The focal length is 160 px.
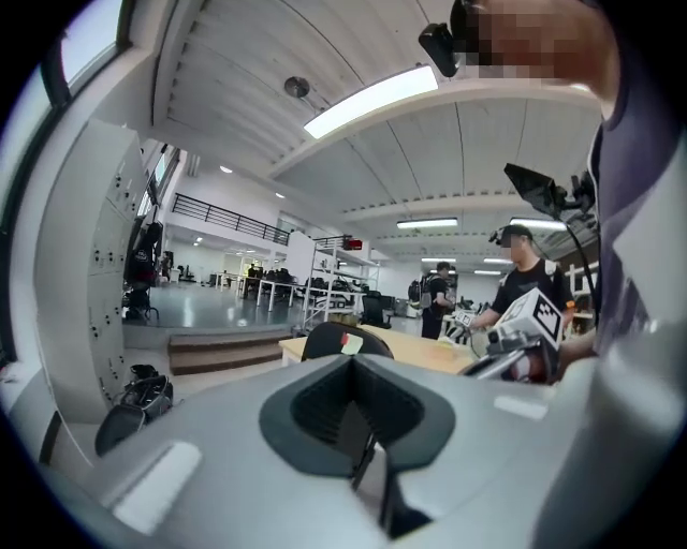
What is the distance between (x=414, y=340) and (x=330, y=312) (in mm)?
2178

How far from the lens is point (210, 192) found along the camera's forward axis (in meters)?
5.432

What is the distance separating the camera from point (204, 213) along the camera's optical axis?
5.367m

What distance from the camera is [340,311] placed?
3.239m

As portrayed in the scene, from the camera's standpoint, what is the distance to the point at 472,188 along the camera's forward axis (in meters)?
2.060

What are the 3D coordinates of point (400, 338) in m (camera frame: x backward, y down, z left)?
(-1.254, 0.522, -0.434)

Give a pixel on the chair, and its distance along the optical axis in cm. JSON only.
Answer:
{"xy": [344, 341], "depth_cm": 61.9}

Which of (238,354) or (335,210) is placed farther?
(335,210)

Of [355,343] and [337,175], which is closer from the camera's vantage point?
[355,343]

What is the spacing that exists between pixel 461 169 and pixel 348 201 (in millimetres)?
2156

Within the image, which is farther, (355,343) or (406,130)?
(406,130)

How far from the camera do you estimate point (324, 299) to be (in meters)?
3.104

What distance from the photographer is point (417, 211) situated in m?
2.896

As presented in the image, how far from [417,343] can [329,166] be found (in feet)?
8.511

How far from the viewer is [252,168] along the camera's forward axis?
1.998 metres

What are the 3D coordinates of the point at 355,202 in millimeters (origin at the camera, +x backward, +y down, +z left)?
(-3243, -1555, -158)

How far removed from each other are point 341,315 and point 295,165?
2923mm

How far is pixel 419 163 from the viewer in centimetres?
187.7
